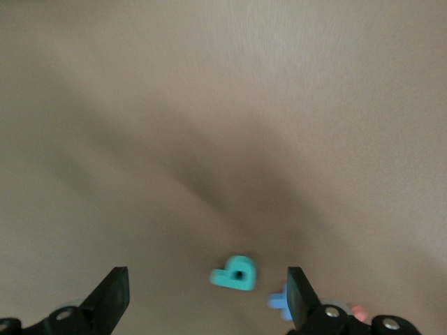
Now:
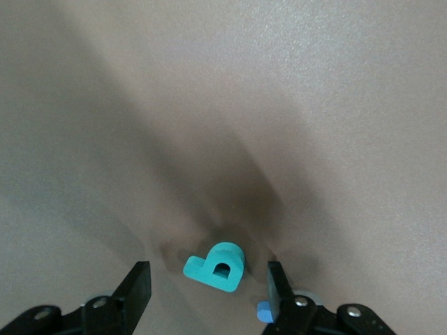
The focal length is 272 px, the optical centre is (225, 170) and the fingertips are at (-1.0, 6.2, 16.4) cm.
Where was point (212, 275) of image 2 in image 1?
[231, 280]
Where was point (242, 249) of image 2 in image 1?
[253, 259]
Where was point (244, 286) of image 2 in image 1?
[258, 285]
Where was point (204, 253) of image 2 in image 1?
[223, 265]
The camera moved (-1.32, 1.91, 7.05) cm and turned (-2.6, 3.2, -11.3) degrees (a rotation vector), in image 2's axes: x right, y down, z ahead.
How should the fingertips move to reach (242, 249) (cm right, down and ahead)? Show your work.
Same point in image 1: (253, 259)
Lens distortion: small
Without the rotation = (253, 259) rotated by (2.6, -3.2, 11.3) degrees = (221, 248)
Parallax in x = 221 − 242 = -21 px
Pixels from centre = 221 − 225 = -4 px
Depth = (focal length × move right − pixels from centre × move ahead) / parallax = (272 × (-1.32) − (-4) × 7.05) / (-21) = (-359.04 − (-28.2)) / (-21) = -330.84 / (-21) = 15.8 cm
Right of the camera = (x − centre x) × depth / focal length = (242 − 225) × 15.8 / 272 = 1.0 cm
Down from the camera = (y − centre y) × depth / focal length = (249 − 170) × 15.8 / 272 = 4.6 cm
Offset = (right, down, depth) − fingertips = (1.0, 4.6, 15.8) − (-1.0, 6.2, 16.4) = (2.0, -1.6, -0.6) cm
Between the fingers? maybe
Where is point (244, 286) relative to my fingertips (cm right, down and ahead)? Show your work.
Same point in image 1: (258, 285)
Lens distortion: small
Without the rotation = (258, 285) rotated by (2.6, -3.2, 11.3) degrees = (221, 273)
Parallax in x = 221 − 244 = -23 px
Pixels from centre = 221 − 225 = -4 px
Depth = (focal length × move right − pixels from centre × move ahead) / parallax = (272 × (-1.32) − (-4) × 7.05) / (-23) = (-359.04 − (-28.2)) / (-23) = -330.84 / (-23) = 14.4 cm
Right of the camera = (x − centre x) × depth / focal length = (244 − 225) × 14.4 / 272 = 1.0 cm
Down from the camera = (y − centre y) × depth / focal length = (286 − 170) × 14.4 / 272 = 6.1 cm
Offset = (right, down, depth) − fingertips = (1.0, 6.1, 14.4) − (-1.0, 6.2, 16.4) = (2.0, -0.1, -2.0) cm
Between the fingers? maybe
